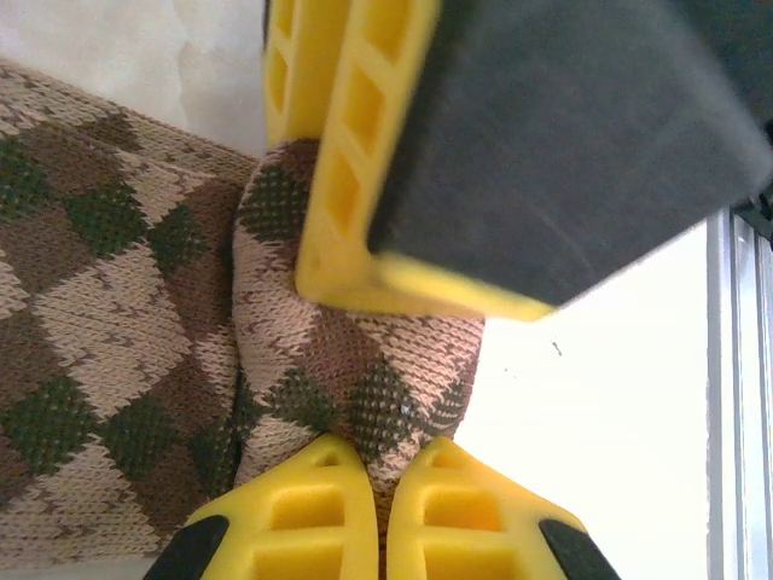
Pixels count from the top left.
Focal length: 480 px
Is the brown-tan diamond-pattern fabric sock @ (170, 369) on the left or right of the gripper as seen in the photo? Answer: left
